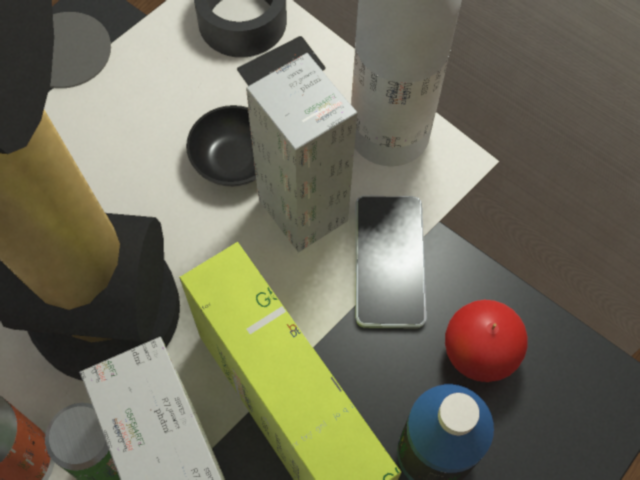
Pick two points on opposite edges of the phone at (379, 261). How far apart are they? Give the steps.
True size ≈ 6.8 cm
Endpoints: (355, 262), (423, 260)
Size in the image = √((423 - 355)² + (262 - 260)²) = 68 px
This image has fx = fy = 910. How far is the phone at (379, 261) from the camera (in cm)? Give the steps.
Depth = focal length · true size / size in the image = 910 · 6.8 / 68 = 91.0 cm
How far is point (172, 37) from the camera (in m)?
1.031
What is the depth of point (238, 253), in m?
0.752
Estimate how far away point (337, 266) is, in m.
0.916
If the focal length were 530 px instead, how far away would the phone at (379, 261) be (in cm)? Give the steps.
Depth = focal length · true size / size in the image = 530 · 6.8 / 68 = 53.0 cm
